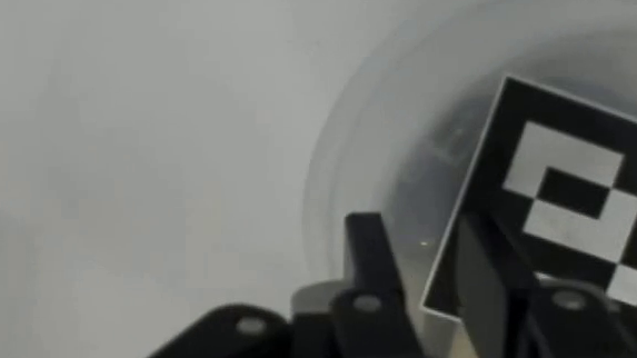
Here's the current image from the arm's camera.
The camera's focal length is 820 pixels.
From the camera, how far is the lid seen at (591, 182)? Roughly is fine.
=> It's about 185 millimetres away.
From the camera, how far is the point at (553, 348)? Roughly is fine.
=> It's about 119 millimetres away.
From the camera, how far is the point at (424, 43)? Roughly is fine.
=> It's about 263 millimetres away.
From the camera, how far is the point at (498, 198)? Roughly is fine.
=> It's about 188 millimetres away.
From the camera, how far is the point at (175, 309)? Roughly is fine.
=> It's about 271 millimetres away.
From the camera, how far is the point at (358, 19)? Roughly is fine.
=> It's about 263 millimetres away.
